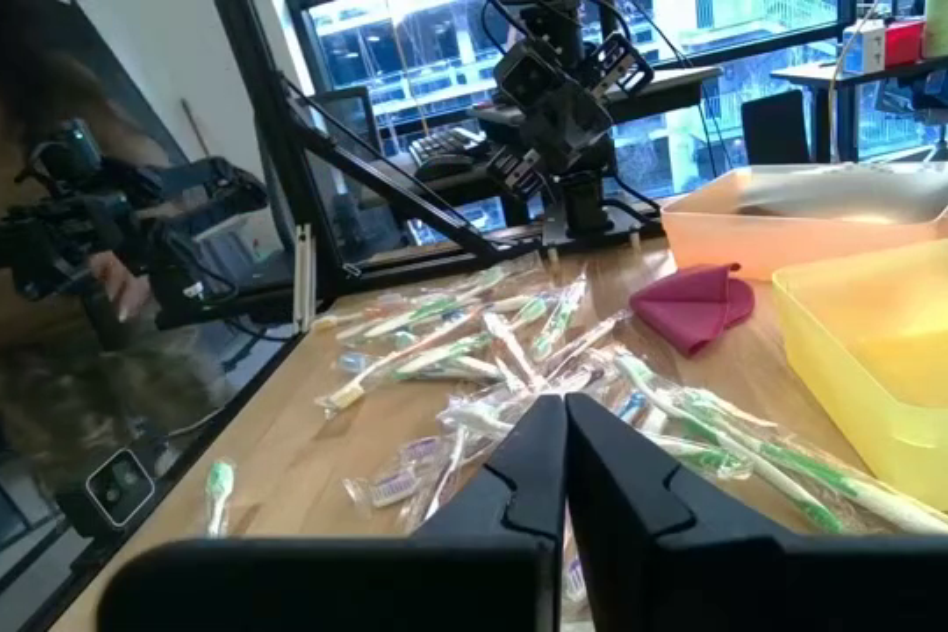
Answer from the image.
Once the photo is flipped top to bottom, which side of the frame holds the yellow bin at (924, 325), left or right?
Right.
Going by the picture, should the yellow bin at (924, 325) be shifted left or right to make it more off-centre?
Right.
